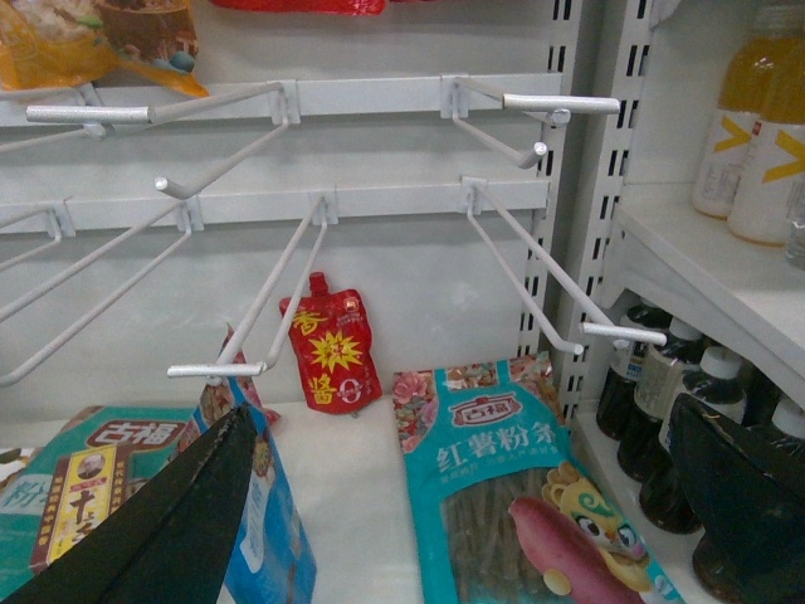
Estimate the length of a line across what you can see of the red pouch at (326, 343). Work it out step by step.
Actual size ~ 9.1 cm
Edges: (294, 352), (370, 333)
Apparent size = sqrt((370 - 294)**2 + (352 - 333)**2) = 78 px
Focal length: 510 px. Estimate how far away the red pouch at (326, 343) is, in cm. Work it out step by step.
Distance from the camera = focal length * actual size / apparent size = 510 * 9.1 / 78 = 59.5 cm
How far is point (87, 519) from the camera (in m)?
0.419
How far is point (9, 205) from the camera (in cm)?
47.0
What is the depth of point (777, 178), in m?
0.411
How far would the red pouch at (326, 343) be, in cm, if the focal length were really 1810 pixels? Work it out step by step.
Distance from the camera = focal length * actual size / apparent size = 1810 * 9.1 / 78 = 211.2 cm
